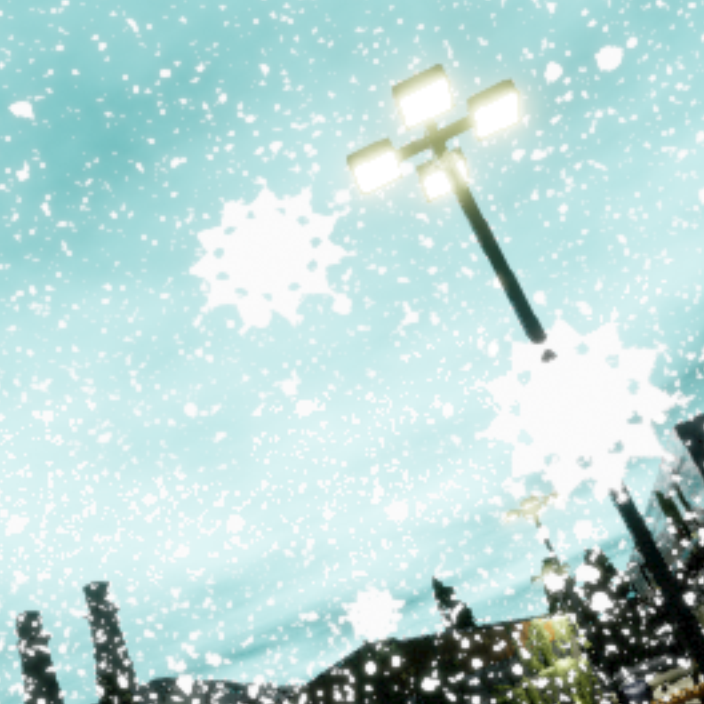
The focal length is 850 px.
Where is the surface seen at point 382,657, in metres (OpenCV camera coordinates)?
(1.75, 18.70, 51.44)

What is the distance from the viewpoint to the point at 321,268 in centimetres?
87

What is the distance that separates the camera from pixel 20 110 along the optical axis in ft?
23.1

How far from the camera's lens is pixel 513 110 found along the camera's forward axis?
11.8 metres

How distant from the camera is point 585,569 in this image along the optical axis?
765 cm

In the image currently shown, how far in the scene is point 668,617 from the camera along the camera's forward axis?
62.6 m

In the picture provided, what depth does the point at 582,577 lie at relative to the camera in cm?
763

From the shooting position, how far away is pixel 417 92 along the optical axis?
1081cm

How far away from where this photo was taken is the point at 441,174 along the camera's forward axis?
12489 mm

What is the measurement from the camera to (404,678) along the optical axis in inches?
1998
